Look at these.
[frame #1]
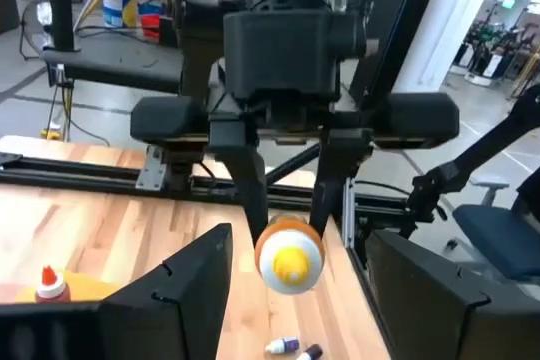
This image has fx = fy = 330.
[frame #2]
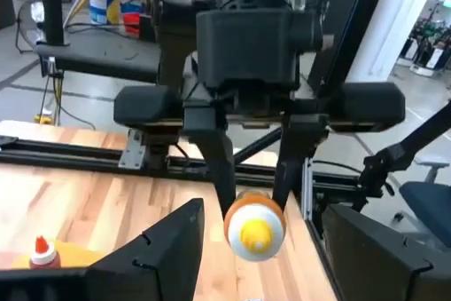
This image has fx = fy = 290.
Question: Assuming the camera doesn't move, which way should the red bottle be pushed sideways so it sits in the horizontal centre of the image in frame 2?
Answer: Right.

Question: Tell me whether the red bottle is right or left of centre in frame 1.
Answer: Left.

